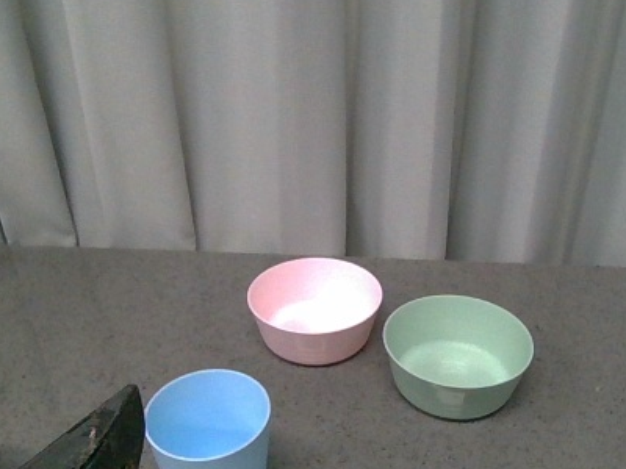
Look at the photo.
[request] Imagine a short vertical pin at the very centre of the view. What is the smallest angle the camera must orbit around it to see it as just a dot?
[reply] around 62°
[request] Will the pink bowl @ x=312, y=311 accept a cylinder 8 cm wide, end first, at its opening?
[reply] yes
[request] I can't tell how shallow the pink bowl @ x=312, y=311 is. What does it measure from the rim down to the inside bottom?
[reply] around 4 cm
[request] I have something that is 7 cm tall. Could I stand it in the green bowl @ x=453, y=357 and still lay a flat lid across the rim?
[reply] no
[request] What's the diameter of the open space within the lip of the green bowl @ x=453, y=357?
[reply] around 11 cm
